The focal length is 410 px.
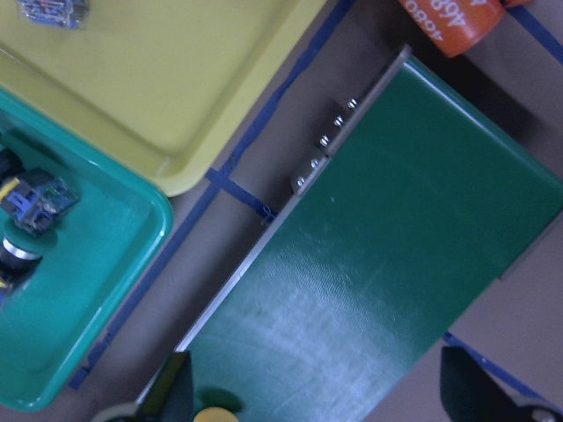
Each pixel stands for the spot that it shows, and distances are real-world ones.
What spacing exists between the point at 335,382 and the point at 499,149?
7.90 inches

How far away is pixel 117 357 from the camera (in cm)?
37.7

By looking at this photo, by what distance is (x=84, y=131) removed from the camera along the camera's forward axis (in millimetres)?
292

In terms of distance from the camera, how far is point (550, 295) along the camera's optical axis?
0.377m

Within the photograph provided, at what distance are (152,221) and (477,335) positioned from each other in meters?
0.313

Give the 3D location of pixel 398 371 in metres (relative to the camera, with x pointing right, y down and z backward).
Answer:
(0.086, 0.120, -0.306)

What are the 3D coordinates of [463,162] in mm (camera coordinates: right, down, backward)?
(115, -31, -261)

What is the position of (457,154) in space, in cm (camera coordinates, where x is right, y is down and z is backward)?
(11.1, -3.6, -25.9)

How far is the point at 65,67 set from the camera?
298 millimetres

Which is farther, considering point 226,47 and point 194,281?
point 194,281

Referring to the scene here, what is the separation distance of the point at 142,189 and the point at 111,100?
0.073 meters

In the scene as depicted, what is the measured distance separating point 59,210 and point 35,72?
0.338 feet

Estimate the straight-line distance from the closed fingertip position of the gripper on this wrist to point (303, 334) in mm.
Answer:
138

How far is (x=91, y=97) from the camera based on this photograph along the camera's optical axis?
30.5 cm

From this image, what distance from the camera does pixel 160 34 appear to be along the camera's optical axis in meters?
0.295

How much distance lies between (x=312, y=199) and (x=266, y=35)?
12.3 cm

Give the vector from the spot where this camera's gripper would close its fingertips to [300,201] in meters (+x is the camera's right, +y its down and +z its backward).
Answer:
(-0.001, -0.064, -0.104)

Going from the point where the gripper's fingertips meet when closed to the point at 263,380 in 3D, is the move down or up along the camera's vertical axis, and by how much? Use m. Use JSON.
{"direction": "down", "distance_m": 0.069}

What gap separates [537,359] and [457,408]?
0.339 metres

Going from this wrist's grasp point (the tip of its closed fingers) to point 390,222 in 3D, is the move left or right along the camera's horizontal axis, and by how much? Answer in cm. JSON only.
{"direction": "right", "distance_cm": 5.9}

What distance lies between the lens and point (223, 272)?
0.355 meters

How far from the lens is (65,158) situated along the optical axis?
0.313 metres

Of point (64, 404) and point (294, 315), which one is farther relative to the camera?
point (64, 404)

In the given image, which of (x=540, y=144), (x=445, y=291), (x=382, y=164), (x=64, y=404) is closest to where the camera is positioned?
(x=382, y=164)

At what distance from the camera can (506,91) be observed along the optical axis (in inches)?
12.60

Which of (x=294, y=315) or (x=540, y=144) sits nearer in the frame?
(x=294, y=315)

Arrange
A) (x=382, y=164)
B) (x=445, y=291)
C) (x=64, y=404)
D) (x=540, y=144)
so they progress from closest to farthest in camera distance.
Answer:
(x=382, y=164) → (x=445, y=291) → (x=540, y=144) → (x=64, y=404)
